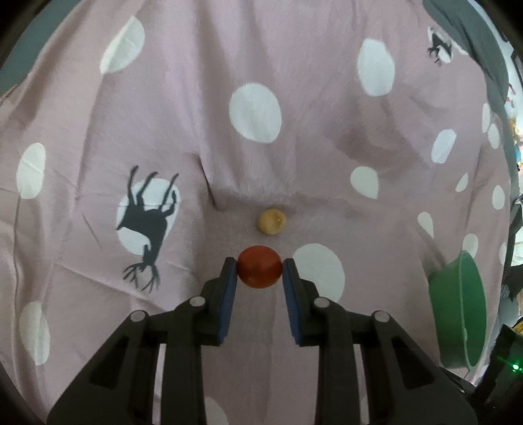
Question: To get to the red tomato at (259, 266), which way along the depth axis does the small yellow fruit at (272, 221) move, closer to the camera or farther from it?
A: farther
B: closer
Answer: B

Question: Does the small yellow fruit at (272, 221) measure less than 1 cm in width?
A: No
B: Yes
Answer: A

